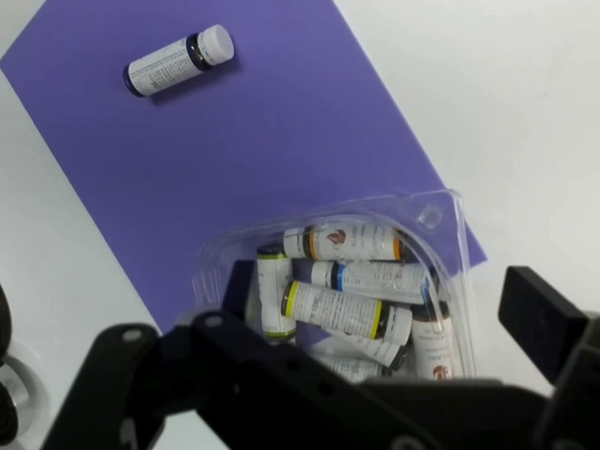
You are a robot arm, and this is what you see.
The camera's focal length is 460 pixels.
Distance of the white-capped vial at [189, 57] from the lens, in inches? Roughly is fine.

12 in

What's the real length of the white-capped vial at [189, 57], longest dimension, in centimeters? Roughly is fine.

8 cm

